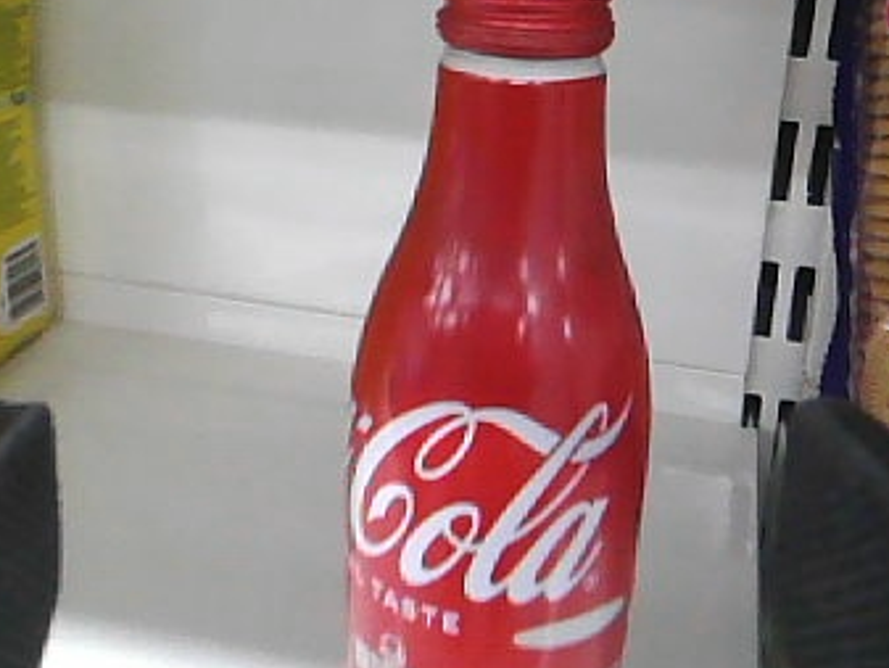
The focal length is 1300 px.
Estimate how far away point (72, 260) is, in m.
0.51
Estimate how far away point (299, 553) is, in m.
0.37
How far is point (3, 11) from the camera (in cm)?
45.6
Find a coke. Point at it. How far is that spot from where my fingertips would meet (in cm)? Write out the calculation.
Where the fingertips would meet: pixel (422, 495), depth ≈ 12.0 cm
Coke: pixel (502, 381), depth ≈ 20.1 cm
Forward = object depth − fingertip depth = 20.1 − 12.0 = 8.1 cm
Right of the fingertips ≈ 1.2 cm
Down from the fingertips ≈ 0.3 cm
Straight-line distance = √(forward² + right² + down²) = √(8.1² + 1.2² + 0.3²) = 8.2 cm
